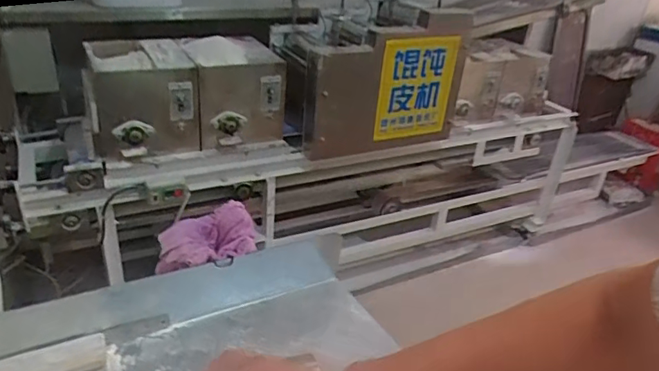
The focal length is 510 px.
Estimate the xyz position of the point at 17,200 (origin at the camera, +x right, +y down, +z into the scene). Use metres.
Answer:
(-0.766, 0.036, 1.250)

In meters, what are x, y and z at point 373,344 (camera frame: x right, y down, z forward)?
(0.061, 0.220, 0.703)

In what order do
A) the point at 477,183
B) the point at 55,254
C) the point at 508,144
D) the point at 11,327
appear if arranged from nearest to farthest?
the point at 11,327 < the point at 55,254 < the point at 508,144 < the point at 477,183

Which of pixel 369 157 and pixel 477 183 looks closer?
pixel 369 157

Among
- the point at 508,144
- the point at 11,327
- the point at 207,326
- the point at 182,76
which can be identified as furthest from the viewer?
the point at 508,144

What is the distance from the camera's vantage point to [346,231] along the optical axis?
6.952 feet

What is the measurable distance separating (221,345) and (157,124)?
83.2 centimetres

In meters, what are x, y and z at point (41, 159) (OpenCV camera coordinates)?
(-0.861, -0.079, 1.523)

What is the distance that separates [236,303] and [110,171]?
75.8 cm

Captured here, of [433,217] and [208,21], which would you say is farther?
[433,217]

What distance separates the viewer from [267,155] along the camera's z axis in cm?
155.4

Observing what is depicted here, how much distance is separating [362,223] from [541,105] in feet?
3.462

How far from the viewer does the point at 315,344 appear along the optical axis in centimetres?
69.8

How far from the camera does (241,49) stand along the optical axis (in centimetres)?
147.5

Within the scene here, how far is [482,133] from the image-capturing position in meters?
2.199

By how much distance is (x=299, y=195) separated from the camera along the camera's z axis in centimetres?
211.1

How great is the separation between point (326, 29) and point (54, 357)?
126.5cm

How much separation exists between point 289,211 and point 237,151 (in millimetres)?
849

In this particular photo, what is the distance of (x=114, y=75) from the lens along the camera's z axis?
123.7 centimetres

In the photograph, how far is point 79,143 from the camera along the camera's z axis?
4.827 feet

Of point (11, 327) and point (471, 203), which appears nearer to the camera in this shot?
point (11, 327)

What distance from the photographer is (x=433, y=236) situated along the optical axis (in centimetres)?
248.3

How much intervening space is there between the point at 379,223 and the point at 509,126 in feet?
2.488
